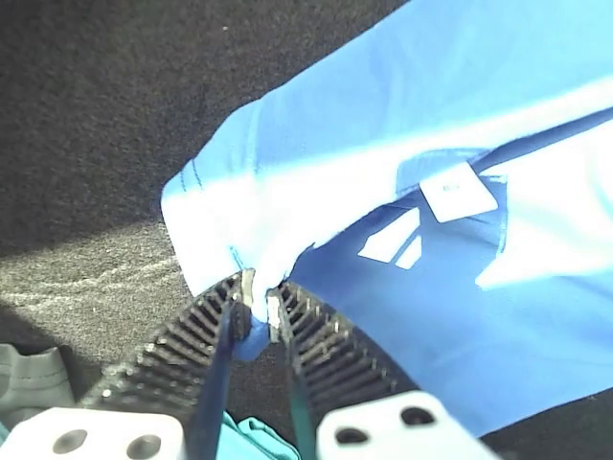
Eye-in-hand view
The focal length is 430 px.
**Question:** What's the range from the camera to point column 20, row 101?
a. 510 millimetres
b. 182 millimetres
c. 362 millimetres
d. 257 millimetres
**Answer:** b

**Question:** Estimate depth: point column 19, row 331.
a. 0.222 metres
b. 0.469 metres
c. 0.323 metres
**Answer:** a

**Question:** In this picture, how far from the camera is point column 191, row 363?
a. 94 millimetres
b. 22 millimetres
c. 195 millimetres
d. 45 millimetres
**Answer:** a

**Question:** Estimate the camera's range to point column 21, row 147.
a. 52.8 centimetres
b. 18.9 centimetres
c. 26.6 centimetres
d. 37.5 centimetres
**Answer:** b

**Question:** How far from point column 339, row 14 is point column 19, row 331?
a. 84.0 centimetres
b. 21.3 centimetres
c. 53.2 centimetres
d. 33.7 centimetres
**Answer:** b

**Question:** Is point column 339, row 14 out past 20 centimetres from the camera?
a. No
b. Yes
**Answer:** a

